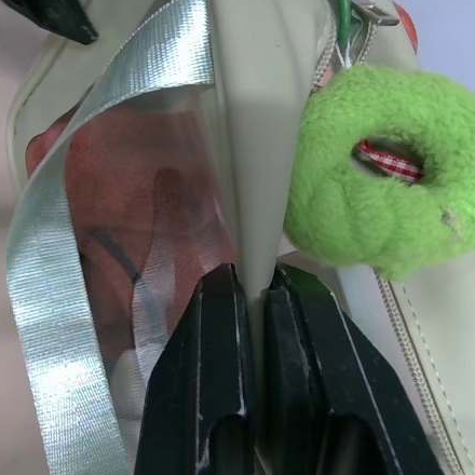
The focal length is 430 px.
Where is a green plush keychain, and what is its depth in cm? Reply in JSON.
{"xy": [349, 216], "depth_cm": 9.6}
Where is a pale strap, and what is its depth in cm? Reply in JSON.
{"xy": [166, 54], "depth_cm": 8.8}
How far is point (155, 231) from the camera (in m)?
0.15
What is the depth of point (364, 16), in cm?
10.7
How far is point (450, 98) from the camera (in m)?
0.10
